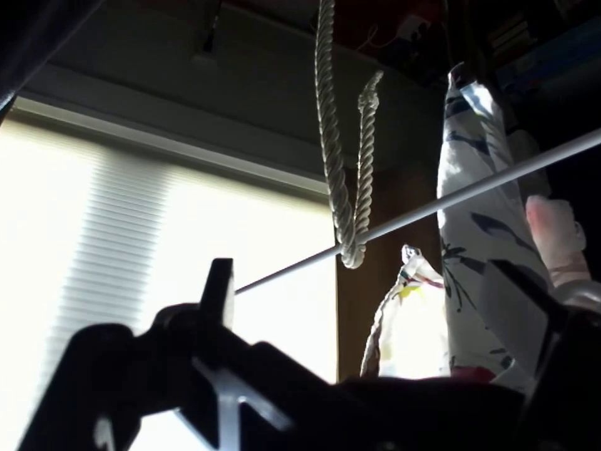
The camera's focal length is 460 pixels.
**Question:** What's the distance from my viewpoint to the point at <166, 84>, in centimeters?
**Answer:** roughly 135.5 cm

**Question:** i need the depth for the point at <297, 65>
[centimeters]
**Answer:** roughly 166.4 cm

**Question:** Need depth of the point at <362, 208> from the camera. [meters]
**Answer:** roughly 0.258 m

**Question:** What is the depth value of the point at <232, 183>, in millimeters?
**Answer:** roughly 1287 mm

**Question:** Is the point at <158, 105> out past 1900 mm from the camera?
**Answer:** no

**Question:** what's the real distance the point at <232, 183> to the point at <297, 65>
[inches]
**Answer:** roughly 24.5 in

